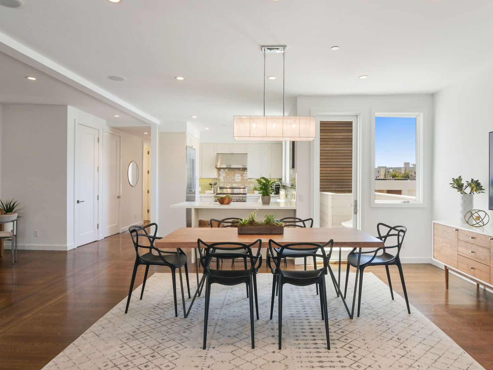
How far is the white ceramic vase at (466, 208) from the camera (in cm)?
397.9
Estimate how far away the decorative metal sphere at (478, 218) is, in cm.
388.3
